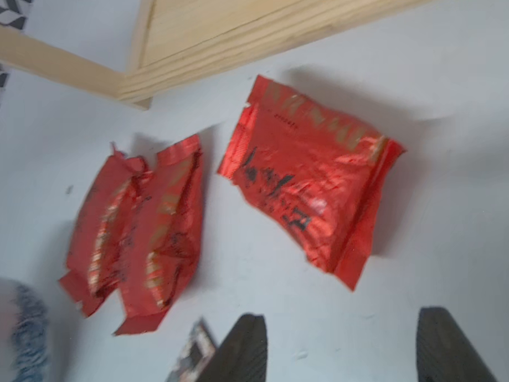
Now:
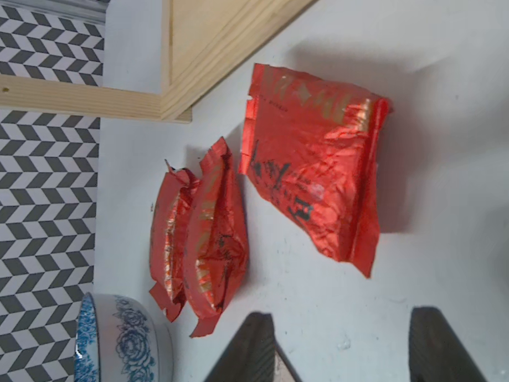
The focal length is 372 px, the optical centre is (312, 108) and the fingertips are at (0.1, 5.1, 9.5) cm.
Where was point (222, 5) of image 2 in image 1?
[223, 9]
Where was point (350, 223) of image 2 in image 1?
[342, 240]
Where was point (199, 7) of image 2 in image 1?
[194, 2]
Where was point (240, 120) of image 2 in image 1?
[219, 122]
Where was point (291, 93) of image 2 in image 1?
[303, 113]
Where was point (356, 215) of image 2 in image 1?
[348, 233]
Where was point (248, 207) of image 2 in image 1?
[208, 209]
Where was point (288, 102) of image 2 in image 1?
[299, 120]
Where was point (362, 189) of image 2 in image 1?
[359, 212]
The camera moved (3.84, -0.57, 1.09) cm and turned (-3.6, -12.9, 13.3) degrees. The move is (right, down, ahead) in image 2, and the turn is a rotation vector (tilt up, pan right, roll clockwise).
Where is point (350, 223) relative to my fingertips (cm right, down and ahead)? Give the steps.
Match in image 1: (342, 240)
Lens distortion: small
Corrected for the turn = (342, 240) rotated by (3.6, 12.9, -13.3) degrees = (456, 200)
Parallax in x = 456 − 350 = 106 px
Pixels from centre = 456 − 312 = 144 px
Depth = (focal length × move right − pixels from centre × move ahead) ÷ parallax = (372 × 3.84 − 144 × 1.09) ÷ 106 = (1428.48 − 156.96) ÷ 106 = 1271.52 ÷ 106 = 12.0 cm
Right of the camera ≈ 1.2 cm
Down from the camera ≈ 3.4 cm
Offset = (right, down, depth) − fingertips = (1.2, 3.4, 12.0) − (0.1, 5.1, 9.5) = (1.1, -1.7, 2.5) cm
Would the fingertips close on that exact spot? no
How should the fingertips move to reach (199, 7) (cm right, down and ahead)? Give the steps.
Match in image 1: (194, 2)
Lens distortion: small
Corrected for the turn = (194, 2) rotated by (3.6, 12.9, -13.3) degrees = (257, 2)
Parallax in x = 257 − 199 = 58 px
Pixels from centre = 257 − 312 = -55 px
Depth = (focal length × move right − pixels from centre × move ahead) ÷ parallax = (372 × 3.84 − (-55) × 1.09) ÷ 58 = (1428.48 − (-59.95)) ÷ 58 = 1488.43 ÷ 58 = 25.7 cm
Right of the camera ≈ -7.9 cm
Down from the camera ≈ -6.6 cm
Offset = (right, down, depth) − fingertips = (-7.9, -6.6, 25.7) − (0.1, 5.1, 9.5) = (-8.0, -11.7, 16.2) cm
Would the fingertips close on that exact spot? no
